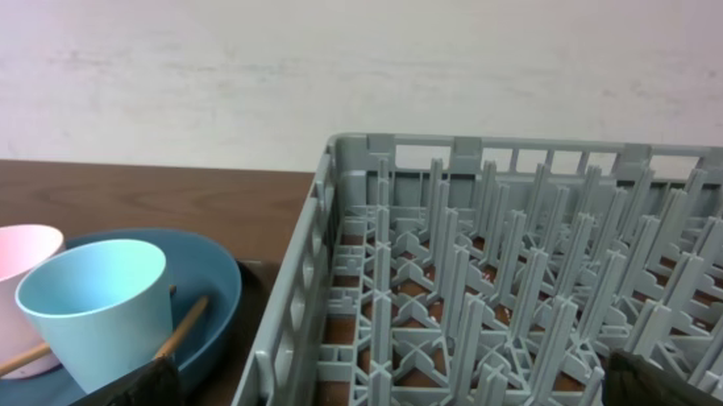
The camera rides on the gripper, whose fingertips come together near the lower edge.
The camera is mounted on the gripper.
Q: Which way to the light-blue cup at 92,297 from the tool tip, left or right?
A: Pretty sure it's left.
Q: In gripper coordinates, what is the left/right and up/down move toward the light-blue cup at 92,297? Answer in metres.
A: It's 0.194 m left and 0.083 m down.
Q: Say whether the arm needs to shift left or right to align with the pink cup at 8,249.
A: I'd say left.
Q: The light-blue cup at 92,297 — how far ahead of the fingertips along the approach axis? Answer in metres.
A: Around 0.166 m forward.
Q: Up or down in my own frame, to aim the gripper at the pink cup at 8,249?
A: Go down.
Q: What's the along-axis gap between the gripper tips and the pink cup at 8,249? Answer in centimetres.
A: Still 18.9 cm.
